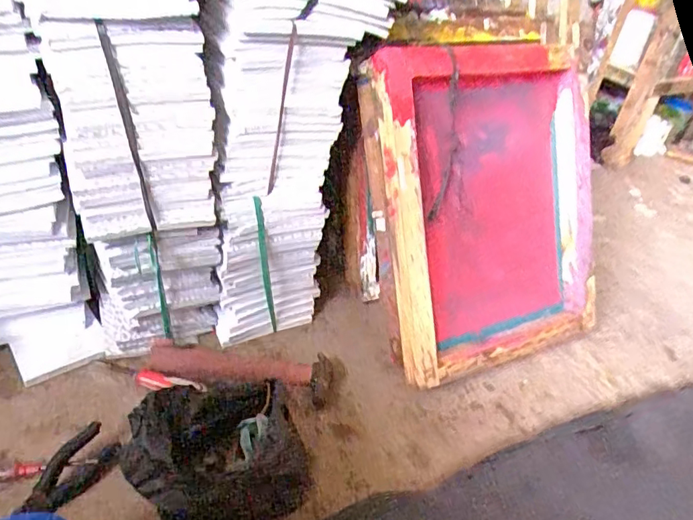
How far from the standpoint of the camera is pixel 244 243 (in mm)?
756

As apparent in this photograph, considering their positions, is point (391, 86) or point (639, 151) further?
point (639, 151)

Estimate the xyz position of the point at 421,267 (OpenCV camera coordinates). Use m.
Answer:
(0.106, 0.011, 0.736)

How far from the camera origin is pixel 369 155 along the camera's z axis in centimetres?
73.7

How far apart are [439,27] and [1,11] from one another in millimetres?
542

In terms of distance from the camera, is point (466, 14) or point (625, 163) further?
point (625, 163)

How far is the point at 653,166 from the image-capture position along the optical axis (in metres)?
1.403

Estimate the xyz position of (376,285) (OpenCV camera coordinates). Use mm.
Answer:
(53, 44, 901)

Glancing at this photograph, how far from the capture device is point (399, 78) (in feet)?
2.181

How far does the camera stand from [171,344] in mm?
777

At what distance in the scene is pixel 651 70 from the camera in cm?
118.1

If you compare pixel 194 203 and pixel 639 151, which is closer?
pixel 194 203

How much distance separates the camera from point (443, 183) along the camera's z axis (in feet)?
2.565

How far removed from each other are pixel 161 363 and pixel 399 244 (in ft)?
1.294

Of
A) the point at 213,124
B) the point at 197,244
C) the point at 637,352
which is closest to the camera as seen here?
the point at 213,124

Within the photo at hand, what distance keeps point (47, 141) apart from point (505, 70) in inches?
24.67

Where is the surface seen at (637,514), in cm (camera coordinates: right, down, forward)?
(37.8, 33.0, 67.8)

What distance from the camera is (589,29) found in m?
0.760

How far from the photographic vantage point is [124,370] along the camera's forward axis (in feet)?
2.478

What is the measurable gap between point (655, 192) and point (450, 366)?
913 mm

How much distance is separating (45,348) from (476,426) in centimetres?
64.3

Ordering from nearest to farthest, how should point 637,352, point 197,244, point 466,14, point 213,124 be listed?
point 213,124
point 197,244
point 466,14
point 637,352

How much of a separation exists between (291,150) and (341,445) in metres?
0.413
